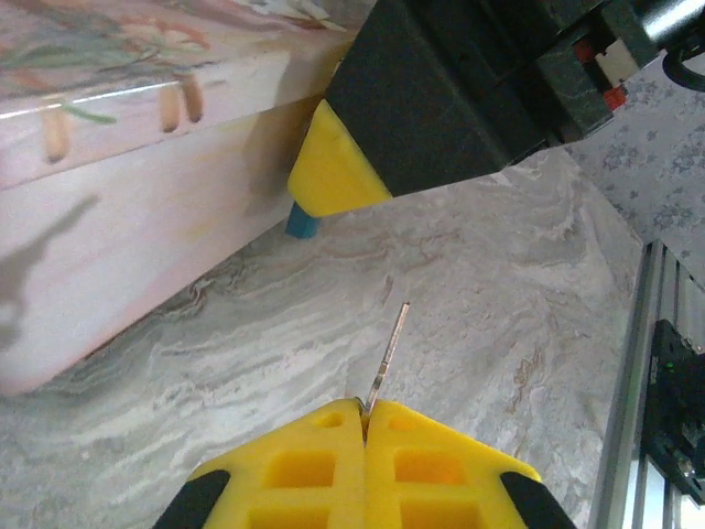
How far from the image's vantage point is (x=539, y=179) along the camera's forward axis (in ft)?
1.64

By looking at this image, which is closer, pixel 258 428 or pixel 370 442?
pixel 370 442

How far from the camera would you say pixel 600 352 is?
385 mm

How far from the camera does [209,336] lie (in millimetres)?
197

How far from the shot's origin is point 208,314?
0.663 feet

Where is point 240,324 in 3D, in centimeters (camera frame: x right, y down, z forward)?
(-5.3, 2.9, 20.8)

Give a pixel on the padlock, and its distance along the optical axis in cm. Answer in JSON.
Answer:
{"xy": [303, 224], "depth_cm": 15.3}

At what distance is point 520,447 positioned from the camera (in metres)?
0.27

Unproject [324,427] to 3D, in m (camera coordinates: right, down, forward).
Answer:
(-0.005, 0.030, 0.080)

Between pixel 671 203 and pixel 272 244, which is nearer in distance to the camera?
pixel 272 244

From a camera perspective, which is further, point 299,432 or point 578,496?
point 578,496

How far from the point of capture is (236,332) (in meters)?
0.20

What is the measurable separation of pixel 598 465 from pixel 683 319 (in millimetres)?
336

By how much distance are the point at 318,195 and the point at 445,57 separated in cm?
5.7

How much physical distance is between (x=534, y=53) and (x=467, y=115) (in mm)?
17

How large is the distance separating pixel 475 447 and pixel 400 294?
21.0 centimetres

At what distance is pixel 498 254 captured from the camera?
1.215 ft

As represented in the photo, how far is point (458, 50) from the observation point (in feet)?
0.30
